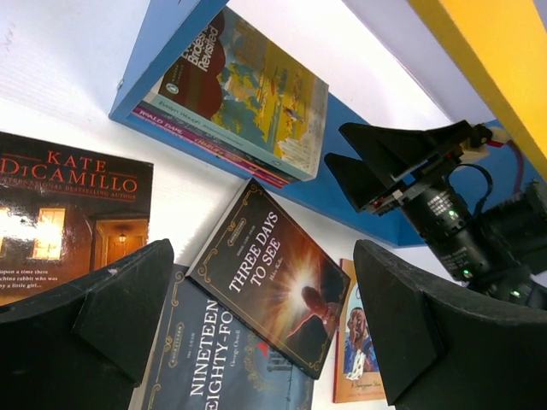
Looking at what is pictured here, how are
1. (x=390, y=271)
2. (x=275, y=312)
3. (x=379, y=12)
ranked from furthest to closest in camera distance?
(x=379, y=12) > (x=275, y=312) > (x=390, y=271)

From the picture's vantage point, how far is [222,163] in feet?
1.246

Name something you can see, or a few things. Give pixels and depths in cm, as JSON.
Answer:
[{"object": "Kate DiCamillo book", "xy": [60, 205], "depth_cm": 26.5}]

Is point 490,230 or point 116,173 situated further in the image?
point 490,230

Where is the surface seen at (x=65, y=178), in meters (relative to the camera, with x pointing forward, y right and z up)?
(0.270, -0.172, 0.025)

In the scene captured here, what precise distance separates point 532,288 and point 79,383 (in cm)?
40.0

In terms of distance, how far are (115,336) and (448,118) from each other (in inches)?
38.02

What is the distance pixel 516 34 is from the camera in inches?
10.69

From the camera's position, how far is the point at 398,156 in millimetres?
321

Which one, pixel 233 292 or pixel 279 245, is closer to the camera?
pixel 233 292

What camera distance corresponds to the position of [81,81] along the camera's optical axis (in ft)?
0.989

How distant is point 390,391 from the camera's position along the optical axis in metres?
0.106

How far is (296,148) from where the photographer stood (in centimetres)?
36.4

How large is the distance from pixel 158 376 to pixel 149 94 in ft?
0.792

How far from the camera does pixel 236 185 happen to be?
39.8cm

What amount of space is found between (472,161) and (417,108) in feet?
1.356

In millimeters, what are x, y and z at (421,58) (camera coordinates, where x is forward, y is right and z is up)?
(731, 322, 334)

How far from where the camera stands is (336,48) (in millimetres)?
577
